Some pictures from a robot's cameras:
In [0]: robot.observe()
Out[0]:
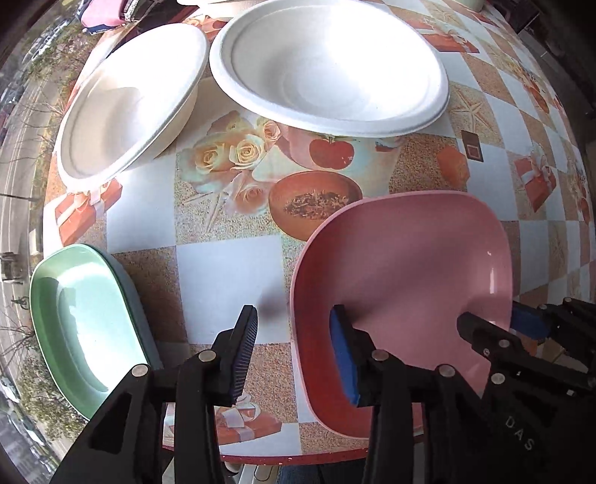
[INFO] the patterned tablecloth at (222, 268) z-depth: 5.9 inches.
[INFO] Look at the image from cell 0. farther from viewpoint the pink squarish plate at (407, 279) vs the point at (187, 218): The point at (187, 218).
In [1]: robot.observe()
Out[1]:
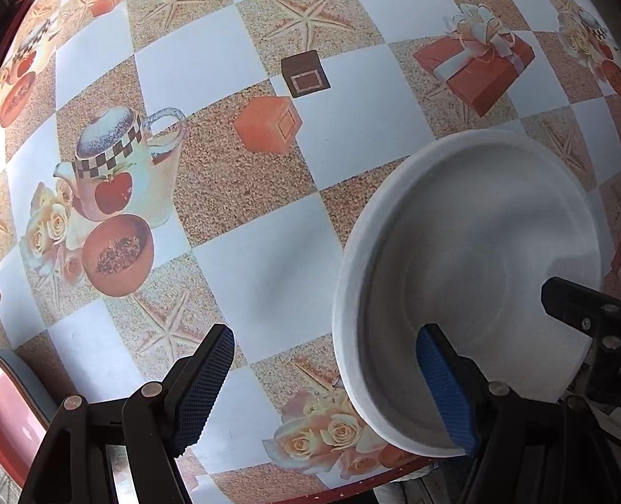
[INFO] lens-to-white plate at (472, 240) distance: 5.1 inches.
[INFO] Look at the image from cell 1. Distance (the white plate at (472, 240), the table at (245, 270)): 4.3 inches.
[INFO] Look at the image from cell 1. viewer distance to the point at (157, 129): 5.1 inches.
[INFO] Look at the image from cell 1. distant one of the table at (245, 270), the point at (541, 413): The table at (245, 270).
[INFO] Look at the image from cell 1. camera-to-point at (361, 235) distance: 3.4 inches.
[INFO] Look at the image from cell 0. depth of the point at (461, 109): 5.9 inches.
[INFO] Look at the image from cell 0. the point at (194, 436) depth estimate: 1.4 inches.
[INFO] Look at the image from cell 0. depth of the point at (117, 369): 5.5 inches.
